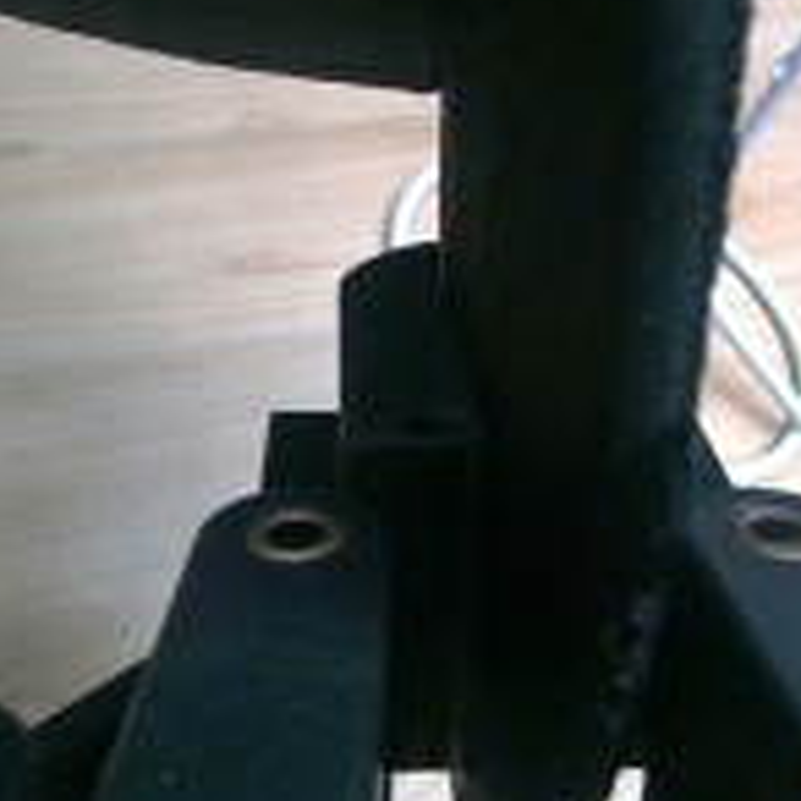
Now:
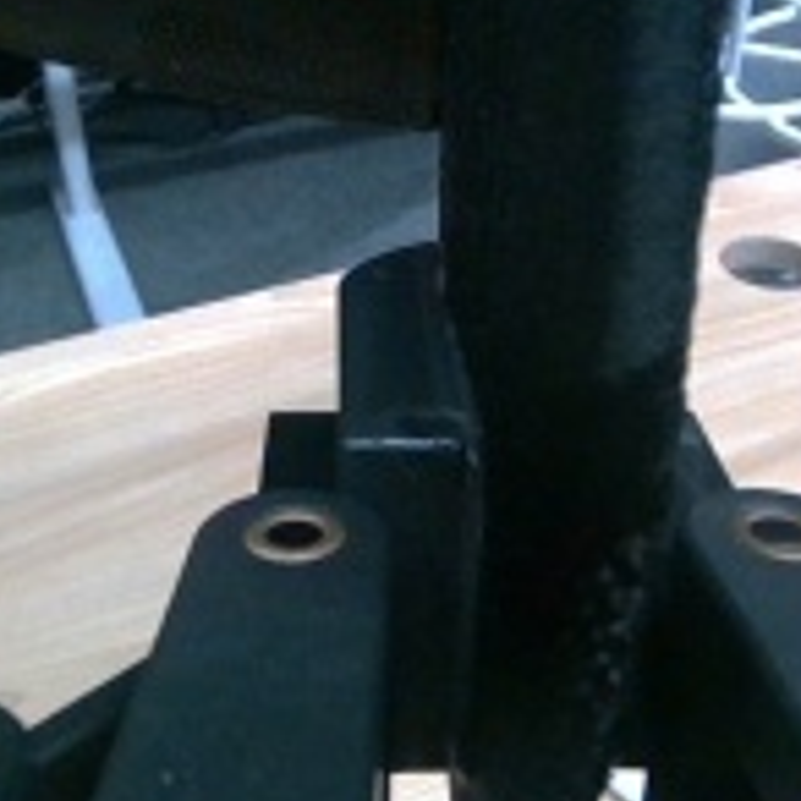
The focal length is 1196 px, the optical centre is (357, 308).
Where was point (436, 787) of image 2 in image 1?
[275, 356]
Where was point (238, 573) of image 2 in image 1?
on the gripper
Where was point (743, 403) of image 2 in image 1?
hidden
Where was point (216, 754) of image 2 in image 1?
on the gripper
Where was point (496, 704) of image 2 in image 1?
on the gripper
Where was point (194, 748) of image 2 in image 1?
on the gripper
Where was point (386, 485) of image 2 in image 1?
on the gripper
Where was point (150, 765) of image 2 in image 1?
on the gripper
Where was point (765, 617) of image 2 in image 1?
on the gripper
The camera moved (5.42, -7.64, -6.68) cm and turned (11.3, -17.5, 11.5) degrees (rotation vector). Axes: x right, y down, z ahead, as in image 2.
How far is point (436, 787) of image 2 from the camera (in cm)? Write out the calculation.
Same point in image 1: (275, 356)
Lens distortion: small
Without the rotation = (275, 356) rotated by (-11.3, 17.5, -11.5) degrees = (685, 581)
Shift in x = 685 - 436 = 249 px
Pixels from centre = 685 - 357 = 328 px
Depth = (focal length * move right - pixels from centre * move ahead) / shift = (1196 * 5.42 - 328 * (-6.68)) / 249 = (6482.32 - (-2191.04)) / 249 = 8673.36 / 249 = 34.8 cm
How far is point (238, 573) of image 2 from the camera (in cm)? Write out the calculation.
Same point in image 1: it moves with the camera, so can't triangulate
Depth by eye ~ 7.1 cm
